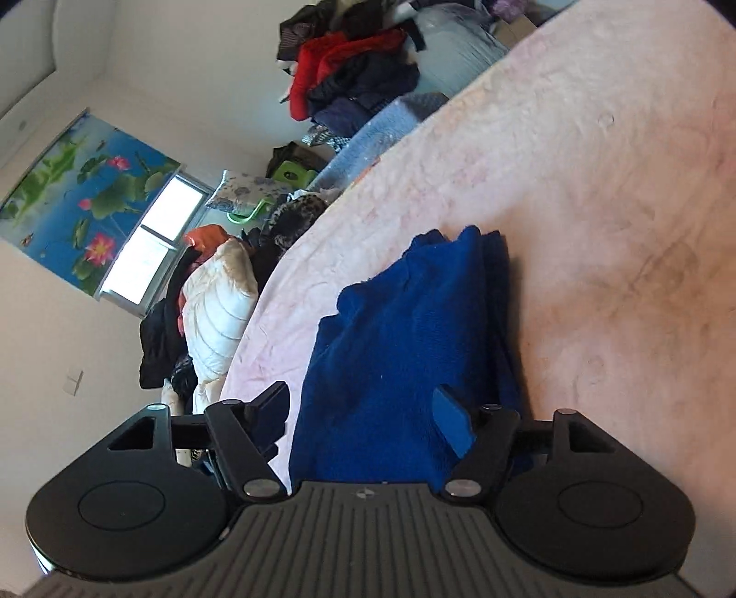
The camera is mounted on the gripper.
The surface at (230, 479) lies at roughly 2 inches from the camera.
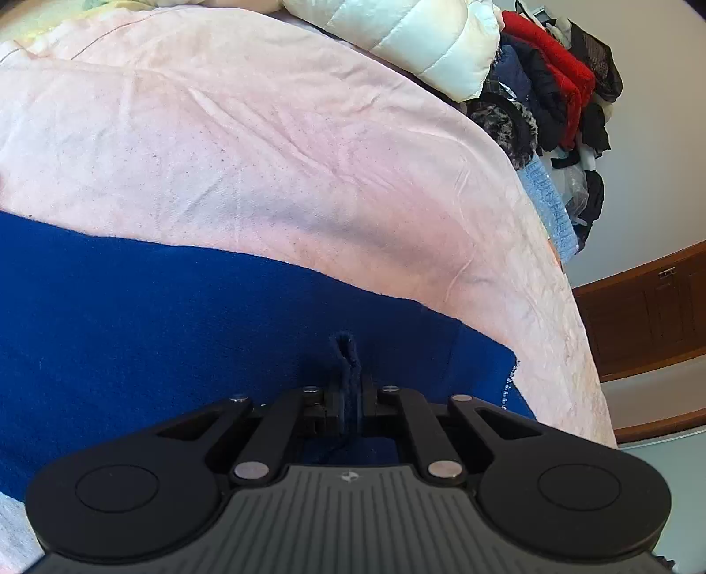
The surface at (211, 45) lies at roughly 7 inches from the camera.
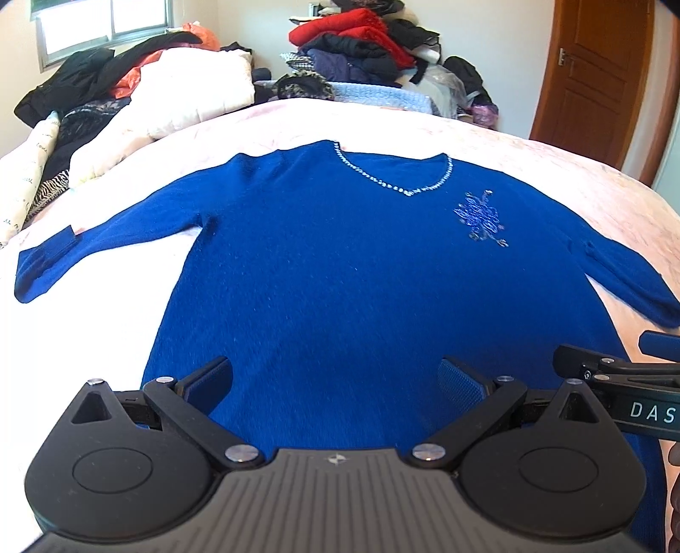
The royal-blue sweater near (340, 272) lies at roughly 11 inches from the camera.
